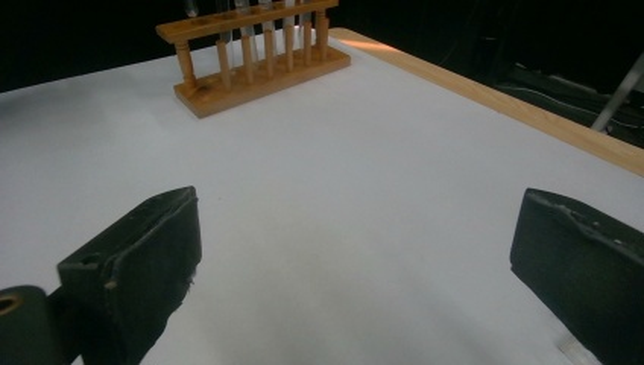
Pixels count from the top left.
(1) Find the distance between the point at x=514, y=227 and the camera.
Solution: 26.7 cm.
(2) Find the distance between the point at x=524, y=31 and the camera.
Solution: 159.6 cm.
(3) Find the distance between the point at x=97, y=96 and the camera.
Solution: 41.2 cm.
